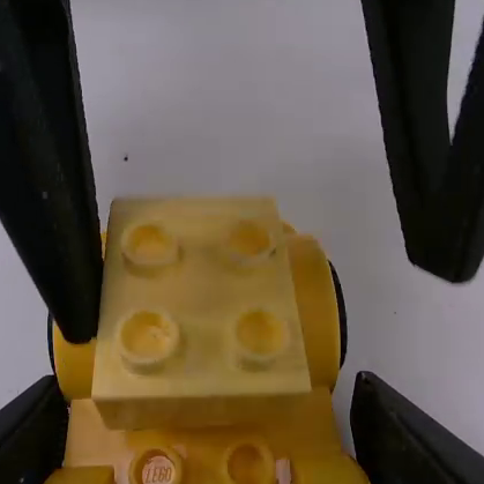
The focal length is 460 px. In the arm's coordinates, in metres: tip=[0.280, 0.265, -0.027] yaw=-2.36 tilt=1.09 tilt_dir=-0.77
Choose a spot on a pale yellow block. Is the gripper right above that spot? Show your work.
Pale yellow block: pixel (203, 262)
Where the gripper would land: (206, 400)
Offset right in the picture ≈ 0.001 m
Offset up in the picture ≈ 0.015 m
Picture right, in the arm's axes = (cos(yaw), sin(yaw)) = (cos(-2.36), sin(-2.36)) = (-0.710, -0.704)
Picture up, in the arm's axes = (-sin(yaw), cos(yaw)) = (0.704, -0.710)
Move = offset right × picture right + offset up × picture up = 0.001 × (-0.710, -0.704) + 0.015 × (0.704, -0.710) = (0.010, -0.011) m
New position = tip + move = (0.280, 0.265) + (0.010, -0.011) = (0.290, 0.254) m
Length of the move = √(0.010² + (-0.011)²) = 0.015 m
Lined up (within 0.02 m)? 0.015 < 0.02, so yes
